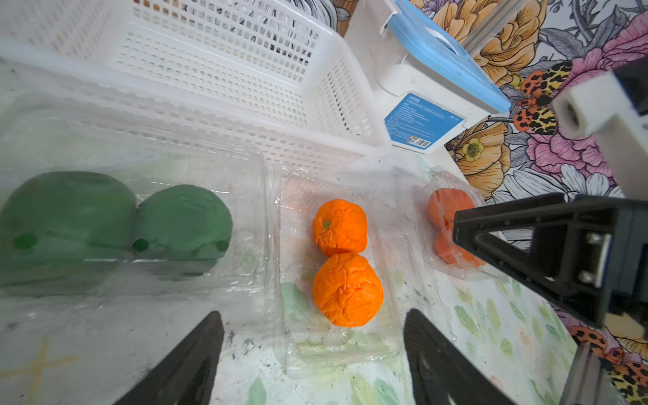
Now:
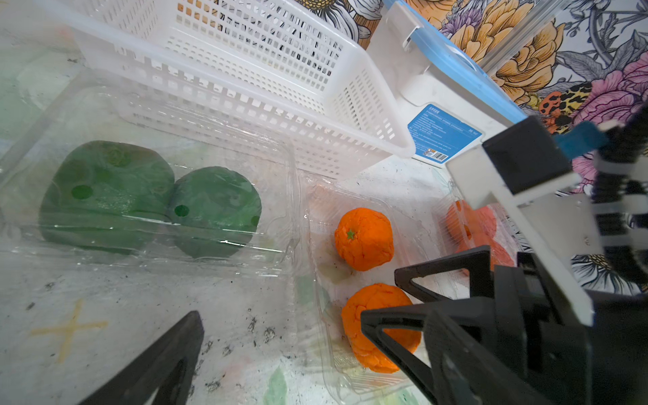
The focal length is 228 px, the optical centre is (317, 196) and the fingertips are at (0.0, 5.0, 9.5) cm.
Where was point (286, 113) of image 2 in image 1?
[252, 125]
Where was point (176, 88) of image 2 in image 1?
[130, 106]
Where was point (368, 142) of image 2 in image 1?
[342, 146]
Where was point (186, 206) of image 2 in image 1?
[147, 240]
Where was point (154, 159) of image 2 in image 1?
[111, 186]
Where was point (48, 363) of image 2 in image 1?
[19, 403]
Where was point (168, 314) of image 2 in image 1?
[143, 338]
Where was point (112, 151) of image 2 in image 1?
[62, 187]
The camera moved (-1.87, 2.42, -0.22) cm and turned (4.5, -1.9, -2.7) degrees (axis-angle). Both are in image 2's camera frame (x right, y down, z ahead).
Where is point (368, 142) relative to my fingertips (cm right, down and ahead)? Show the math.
In image 1: (342, 146)
Lens distortion: small
With the camera's turn undone = (342, 146) rotated by (-4.5, 1.9, 2.7) degrees = (351, 166)
Disparity in y = 166 - 142 = 24 px
Pixels from centre = 166 - 196 = -30 px
Depth = (focal length · move down - pixels from centre · move ahead) / disparity = (228 · 2.42 - (-30) · (-0.22)) / 24 = (551.76 - 6.6) / 24 = 545.16 / 24 = 22.7 cm
Right of the camera ≈ 5.1 cm
Down from the camera ≈ -5.0 cm
Offset = (right, down, depth) - fingertips = (5.1, -5.0, 22.7) - (0.0, 5.0, 9.5) = (5.1, -10.0, 13.2) cm
Would closing now pinch that exact spot? no
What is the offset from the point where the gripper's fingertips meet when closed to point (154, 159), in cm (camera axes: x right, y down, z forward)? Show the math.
In image 1: (111, 186)
Lens distortion: small
With the camera's turn undone = (111, 186) rotated by (-4.5, 1.9, 2.7) degrees = (125, 195)
Disparity in y = 195 - 159 = 36 px
Pixels from centre = 195 - 196 = -1 px
Depth = (focal length · move down - pixels from centre · move ahead) / disparity = (228 · 2.42 - (-1) · (-0.22)) / 36 = (551.76 - 0.22) / 36 = 551.54 / 36 = 15.3 cm
Right of the camera ≈ -10.9 cm
Down from the camera ≈ -2.3 cm
Offset = (right, down, depth) - fingertips = (-10.9, -2.3, 15.3) - (0.0, 5.0, 9.5) = (-10.9, -7.3, 5.8) cm
Would closing now pinch that exact spot? no
